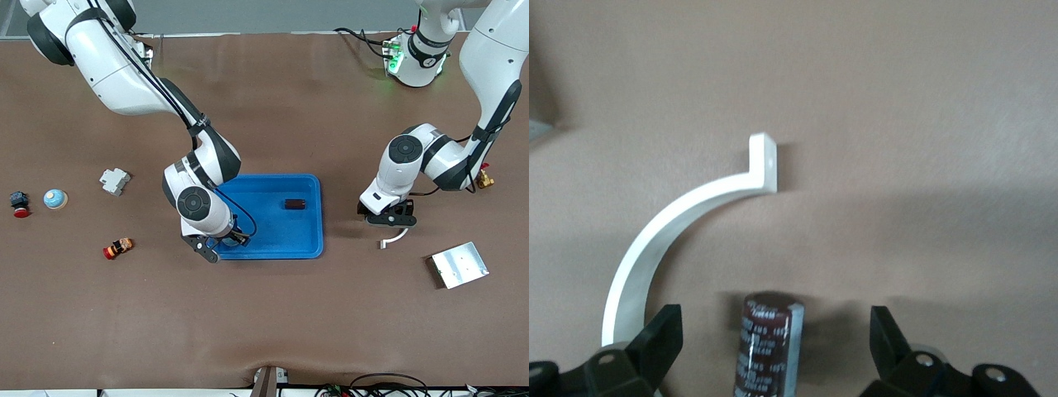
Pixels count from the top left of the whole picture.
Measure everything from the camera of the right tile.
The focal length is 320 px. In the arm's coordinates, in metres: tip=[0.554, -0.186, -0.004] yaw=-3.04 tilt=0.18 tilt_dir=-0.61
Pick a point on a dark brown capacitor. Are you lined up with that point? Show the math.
Dark brown capacitor: pixel (769, 343)
Going straight down, the gripper lands at: (776, 323)
Error right in the image: about 0.002 m
Error up in the image: about 0.000 m
Image right, in the arm's axes = (cos(yaw), sin(yaw)) = (cos(-3.04), sin(-3.04)) = (-0.995, -0.101)
Image up, in the arm's axes = (-sin(yaw), cos(yaw)) = (0.101, -0.995)
Move = error right * image right + error up * image up = 0.002 * (-0.995, -0.101) + 0.000 * (0.101, -0.995) = (-0.002, 0.000) m
New position = tip + move = (0.554, -0.186) + (-0.002, 0.000) = (0.552, -0.186) m
Length of the move = sqrt((-0.002)^2 + 0.000^2) = 0.002 m
Lined up (within 0.02 m)? 0.002 < 0.02, so yes
